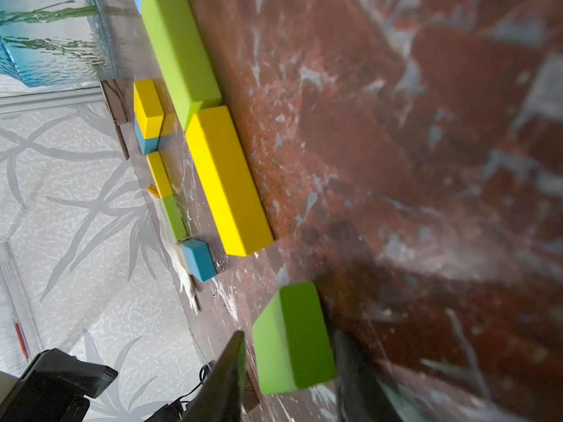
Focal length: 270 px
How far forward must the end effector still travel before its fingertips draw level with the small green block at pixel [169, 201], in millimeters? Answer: 210 millimeters
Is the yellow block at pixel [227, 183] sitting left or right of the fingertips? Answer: Left
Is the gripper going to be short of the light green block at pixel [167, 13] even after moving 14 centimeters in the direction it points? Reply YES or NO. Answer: NO
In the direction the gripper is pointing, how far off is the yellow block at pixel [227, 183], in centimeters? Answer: 3.8 centimeters
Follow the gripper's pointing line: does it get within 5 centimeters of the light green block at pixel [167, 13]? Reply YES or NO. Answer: NO
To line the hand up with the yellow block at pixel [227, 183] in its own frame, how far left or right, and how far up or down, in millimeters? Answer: Left 26 millimeters; up 40 millimeters
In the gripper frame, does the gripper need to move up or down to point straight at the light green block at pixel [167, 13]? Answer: Up
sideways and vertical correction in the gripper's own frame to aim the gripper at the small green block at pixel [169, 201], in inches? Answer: Left 5.6 inches; down 2.5 inches
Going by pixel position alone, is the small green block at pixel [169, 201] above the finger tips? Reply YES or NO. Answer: YES
